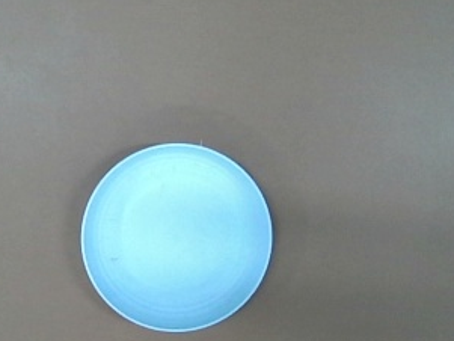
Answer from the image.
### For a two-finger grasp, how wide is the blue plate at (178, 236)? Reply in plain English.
I'd estimate 0.202 m.

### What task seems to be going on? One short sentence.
No clear task is visible; a round blue dish just sits on a plain surface.

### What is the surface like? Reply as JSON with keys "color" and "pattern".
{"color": "greyish brown", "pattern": "plain"}

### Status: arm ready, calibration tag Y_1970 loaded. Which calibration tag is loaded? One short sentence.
The loaded calibration tag is Y_1970.

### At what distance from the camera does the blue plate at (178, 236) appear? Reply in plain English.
It's roughly 0.627 m from the lens.

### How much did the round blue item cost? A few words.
Can't tell from the photo.

